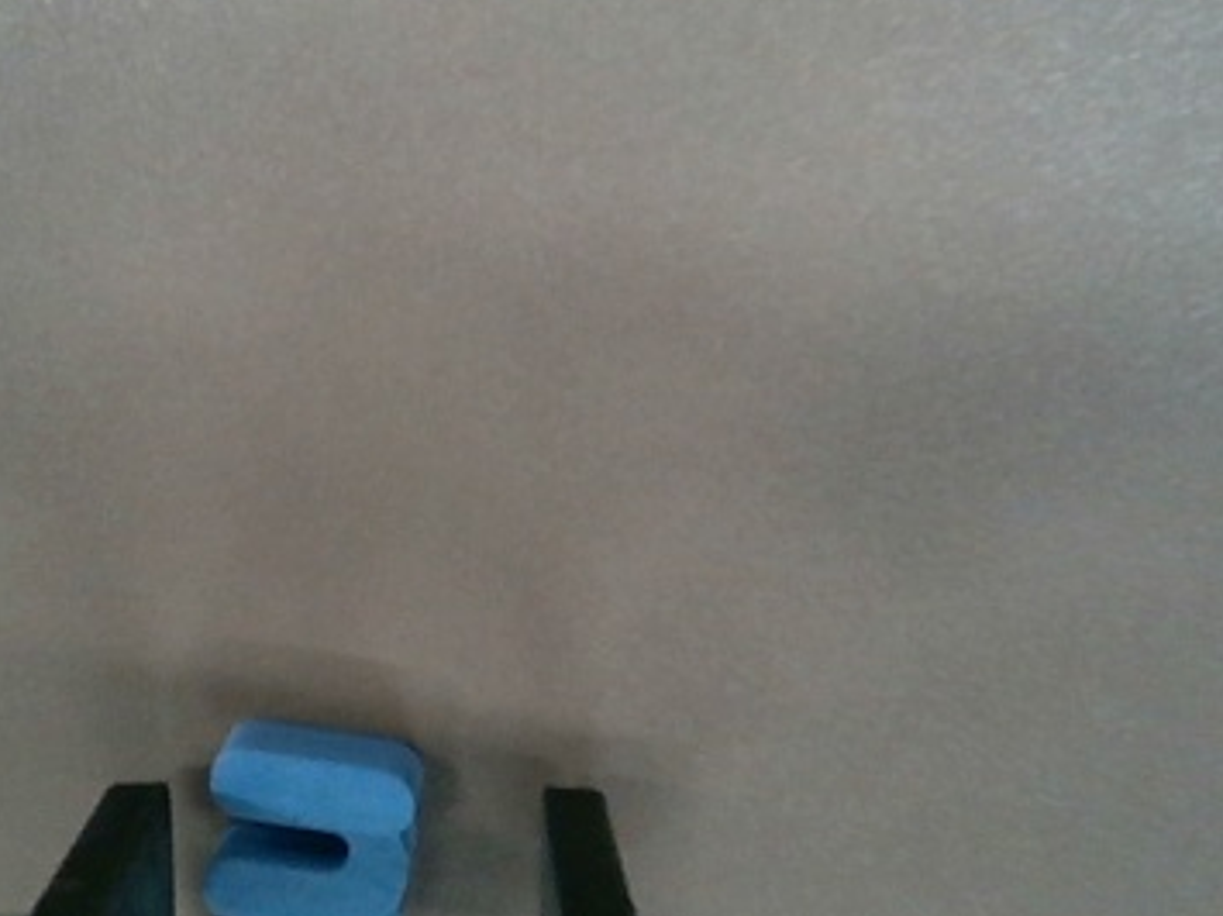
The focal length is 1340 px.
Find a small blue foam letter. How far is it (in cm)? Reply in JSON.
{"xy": [304, 872], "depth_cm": 15.4}
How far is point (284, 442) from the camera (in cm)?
15.2
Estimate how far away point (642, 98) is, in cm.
14.0
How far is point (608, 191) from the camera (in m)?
0.143
